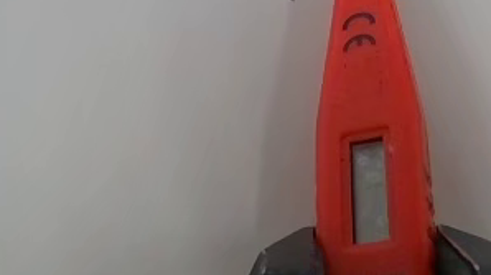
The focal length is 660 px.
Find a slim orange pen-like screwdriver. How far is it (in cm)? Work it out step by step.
Location: (368, 68)
Endpoints: (315, 193), (430, 188)
Size in pixels = √((430 − 315)² + (193 − 188)²) = 115 px
Physical size ≈ 1.7 cm
Distance from the camera = focal length × physical size ÷ size in pixels = 660 × 1.7 ÷ 115 = 9.8 cm
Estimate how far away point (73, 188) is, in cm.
10.8
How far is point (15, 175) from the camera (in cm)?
11.0
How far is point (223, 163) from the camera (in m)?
0.11
